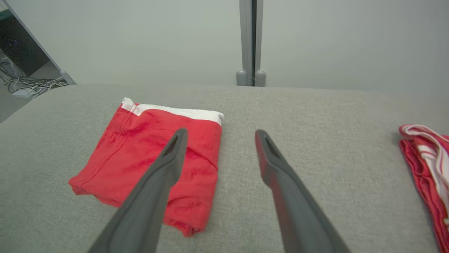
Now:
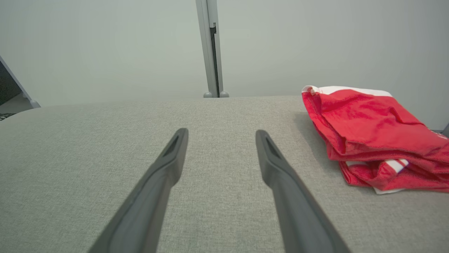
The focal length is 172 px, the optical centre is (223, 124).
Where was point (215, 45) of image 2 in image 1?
[256, 12]
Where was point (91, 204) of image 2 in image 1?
hidden
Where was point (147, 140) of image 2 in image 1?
hidden
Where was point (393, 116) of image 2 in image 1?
out of view
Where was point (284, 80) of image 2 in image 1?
[339, 59]
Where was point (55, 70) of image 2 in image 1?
[78, 40]
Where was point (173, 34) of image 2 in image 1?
out of view
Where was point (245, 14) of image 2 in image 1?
out of view
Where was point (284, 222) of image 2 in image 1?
on the gripper
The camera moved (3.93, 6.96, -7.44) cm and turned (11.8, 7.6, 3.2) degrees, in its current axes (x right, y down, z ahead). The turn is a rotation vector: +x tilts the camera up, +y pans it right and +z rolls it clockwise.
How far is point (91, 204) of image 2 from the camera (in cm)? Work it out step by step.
Same point in image 1: hidden, so can't triangulate
Depth ≈ 21.4 cm
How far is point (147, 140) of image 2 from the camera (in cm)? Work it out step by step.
Same point in image 1: hidden, so can't triangulate
Depth ≈ 30.9 cm
